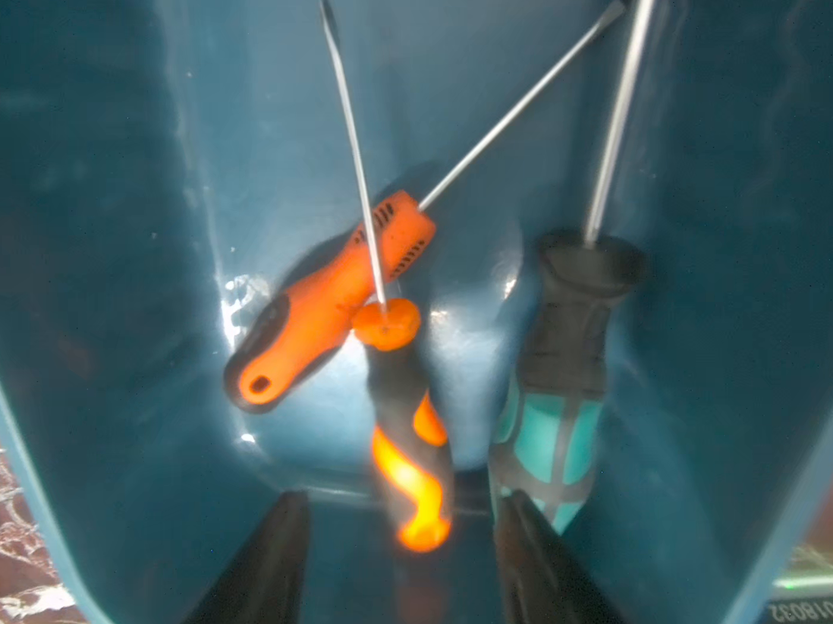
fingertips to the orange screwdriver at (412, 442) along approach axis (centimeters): 3
